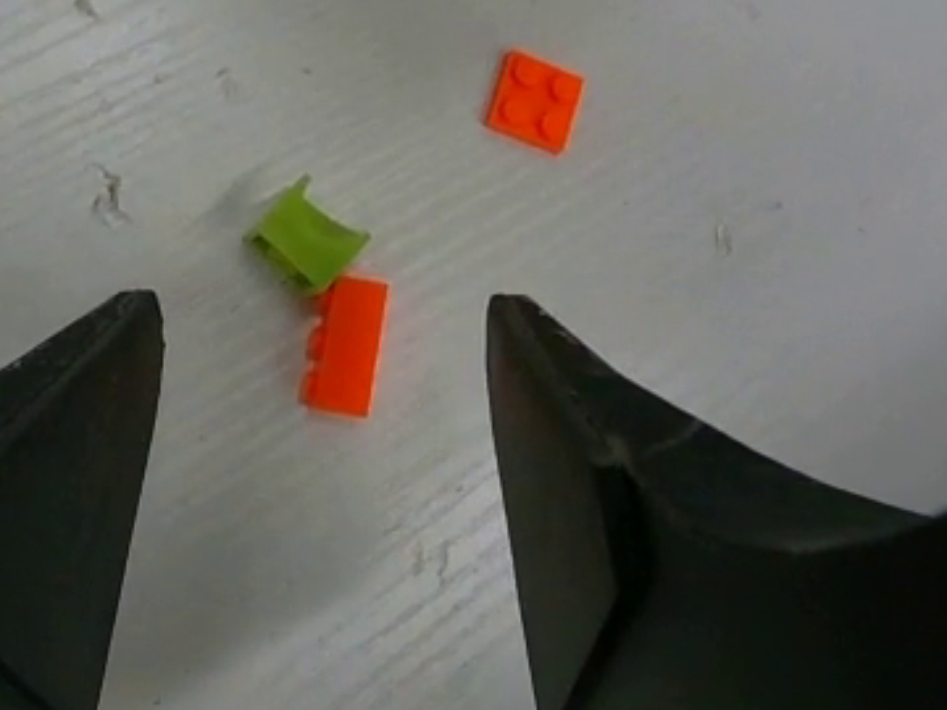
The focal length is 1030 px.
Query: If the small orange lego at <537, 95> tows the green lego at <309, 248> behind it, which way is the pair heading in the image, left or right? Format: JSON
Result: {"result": "right"}
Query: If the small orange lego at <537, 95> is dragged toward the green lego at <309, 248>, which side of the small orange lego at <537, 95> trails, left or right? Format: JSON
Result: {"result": "right"}
